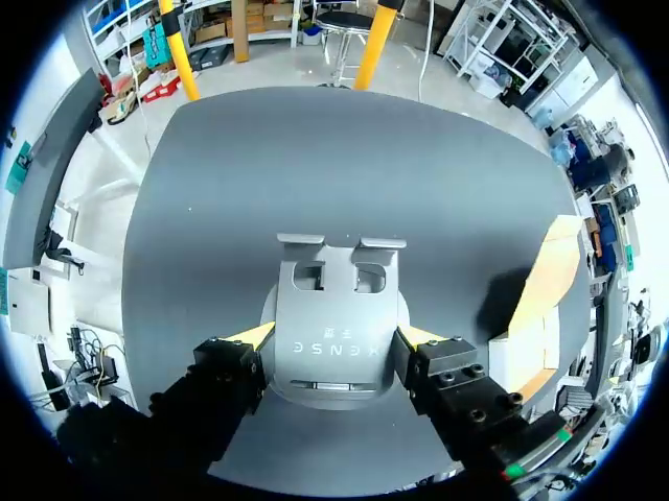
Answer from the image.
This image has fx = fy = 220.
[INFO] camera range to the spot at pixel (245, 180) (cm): 25.9
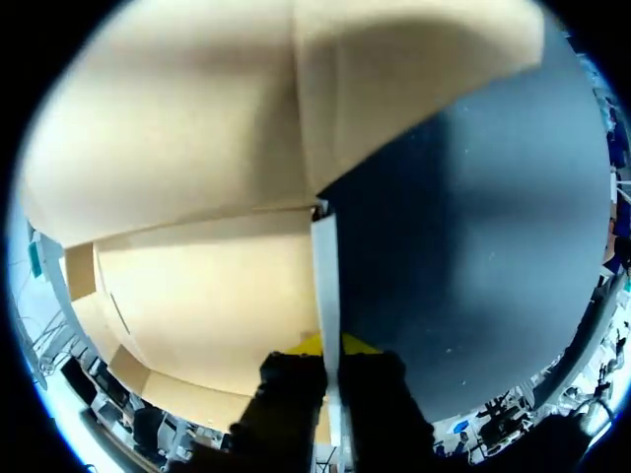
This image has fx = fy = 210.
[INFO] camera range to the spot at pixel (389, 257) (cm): 9.1
